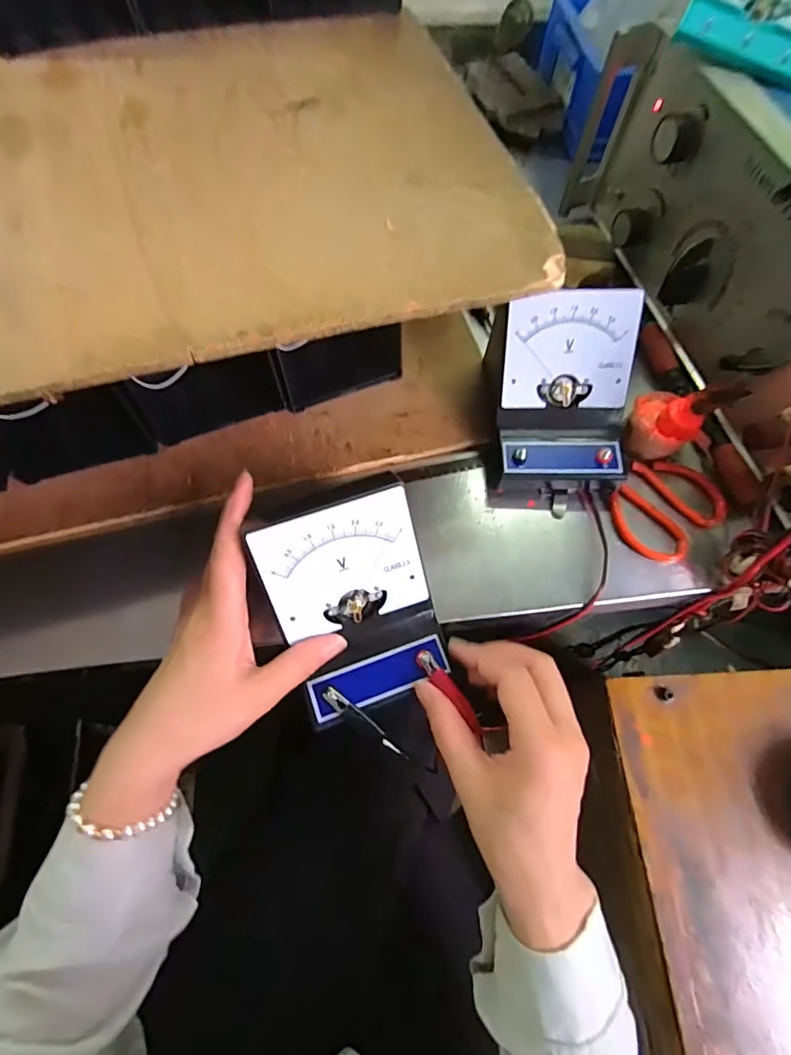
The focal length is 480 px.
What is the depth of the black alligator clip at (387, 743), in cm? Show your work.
Edges: (323, 691), (429, 773)
True size ≈ 8.0 cm
Size in pixels = √((429 - 323)² + (773 - 691)²) = 134 px
Distance = focal length × true size / size in pixels = 480 × 8.0 / 134 = 28.7 cm
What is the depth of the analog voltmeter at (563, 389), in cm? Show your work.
Edges: (563, 289), (563, 489)
True size ≈ 14.8 cm
Size in pixels = 489 - 289 = 200 px
Distance = focal length × true size / size in pixels = 480 × 14.8 / 200 = 35.5 cm
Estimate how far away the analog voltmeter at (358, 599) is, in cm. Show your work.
Edges: (313, 507), (388, 702)
True size ≈ 12.3 cm
Size in pixels = √((388 - 313)² + (702 - 507)²) = 209 px
Distance = focal length × true size / size in pixels = 480 × 12.3 / 209 = 28.2 cm
